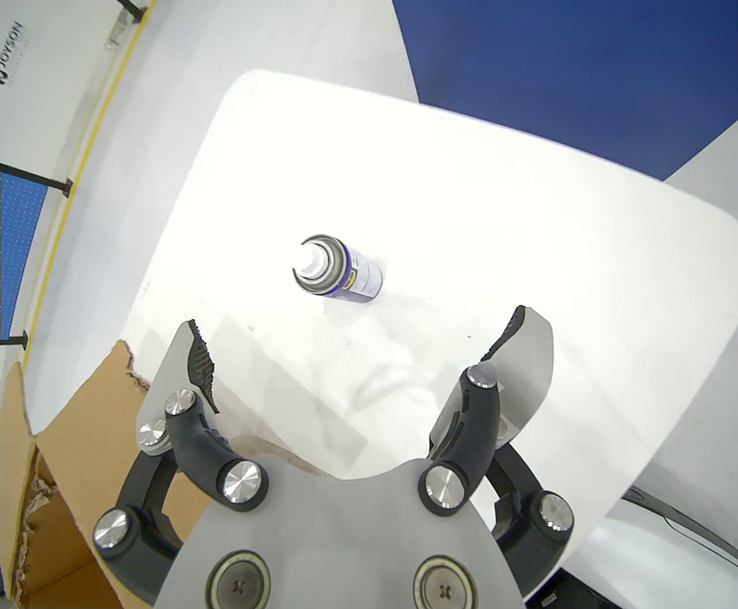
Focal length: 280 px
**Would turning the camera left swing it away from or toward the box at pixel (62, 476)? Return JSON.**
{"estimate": "toward"}

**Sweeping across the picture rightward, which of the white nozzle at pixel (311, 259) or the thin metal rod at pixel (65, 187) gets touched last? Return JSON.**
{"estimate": "the white nozzle"}

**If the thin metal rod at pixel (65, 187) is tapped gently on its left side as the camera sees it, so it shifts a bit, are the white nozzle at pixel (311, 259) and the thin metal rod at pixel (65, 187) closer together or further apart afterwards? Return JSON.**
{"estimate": "closer together"}

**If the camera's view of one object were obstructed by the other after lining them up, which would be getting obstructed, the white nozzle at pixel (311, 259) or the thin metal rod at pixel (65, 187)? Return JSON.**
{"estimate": "the thin metal rod"}

